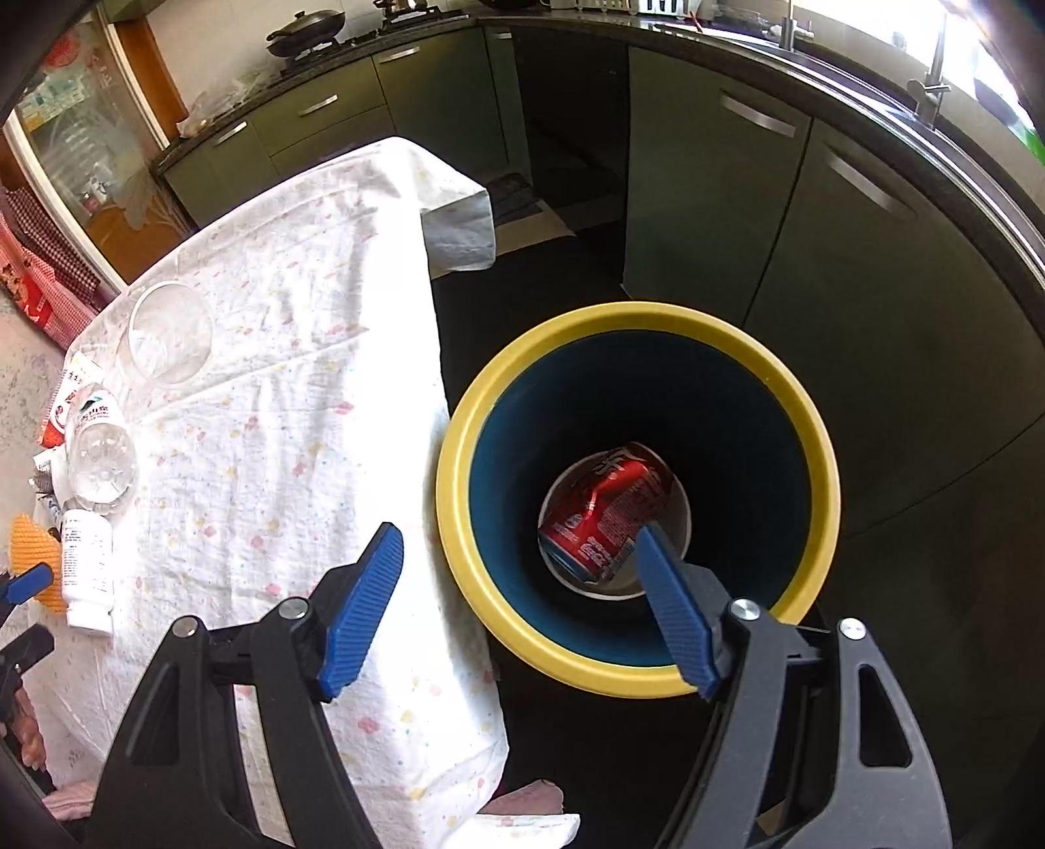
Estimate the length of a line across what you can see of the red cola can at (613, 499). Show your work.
Real span ≈ 11.4 cm
Edges: (560, 566), (652, 451)
Span in pixels = √((652 − 560)² + (566 − 451)²) = 147 px
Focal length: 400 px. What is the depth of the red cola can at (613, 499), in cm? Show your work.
Depth = focal length × real span ÷ span in pixels = 400 × 11.4 ÷ 147 = 31.0 cm
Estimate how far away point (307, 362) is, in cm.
20.4
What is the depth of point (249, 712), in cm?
12.0
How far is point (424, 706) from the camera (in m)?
0.138
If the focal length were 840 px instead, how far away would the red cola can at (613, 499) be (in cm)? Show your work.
Depth = focal length × real span ÷ span in pixels = 840 × 11.4 ÷ 147 = 65.1 cm
